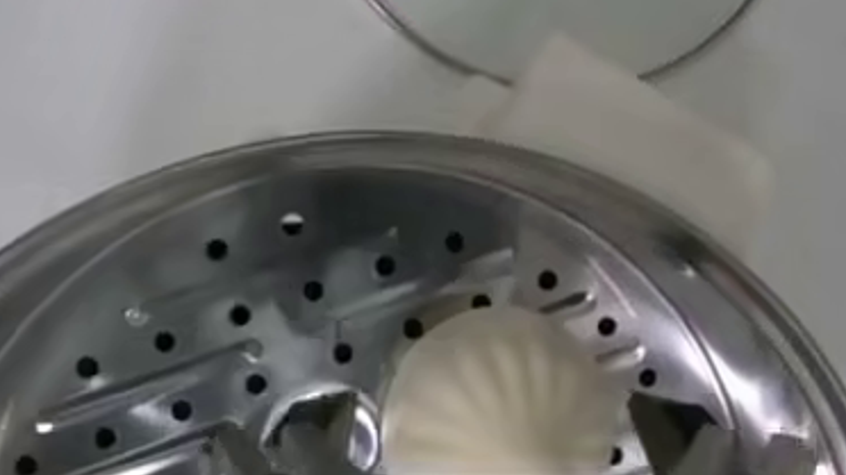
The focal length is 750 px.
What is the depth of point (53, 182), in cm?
36.5
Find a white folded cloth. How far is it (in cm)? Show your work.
Pixel: (626, 130)
Opposite edges: (520, 83), (770, 202)
Span in pixels = √((770 - 520)² + (202 - 83)²) = 277 px
Actual span ≈ 8.4 cm
Distance = focal length · actual span / span in pixels = 750 · 8.4 / 277 = 22.7 cm
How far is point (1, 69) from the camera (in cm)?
35.8
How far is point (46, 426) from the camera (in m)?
0.23
